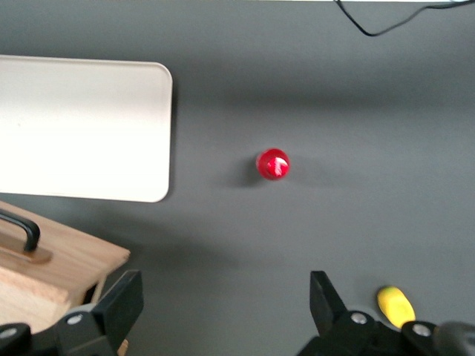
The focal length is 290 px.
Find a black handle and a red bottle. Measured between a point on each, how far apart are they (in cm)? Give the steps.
Black handle: at (32, 229), depth ≈ 31.6 cm
Red bottle: at (272, 163), depth ≈ 40.9 cm
Offset across the image ≈ 28.9 cm
Depth offset = 40.9 − 31.6 = 9.3 cm
Distance = √(offset across the image² + depth offset²) = √(28.9² + 9.3²) = 30.4 cm
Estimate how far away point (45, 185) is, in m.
0.581
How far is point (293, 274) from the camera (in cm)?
58.5
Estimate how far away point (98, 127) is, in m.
0.570
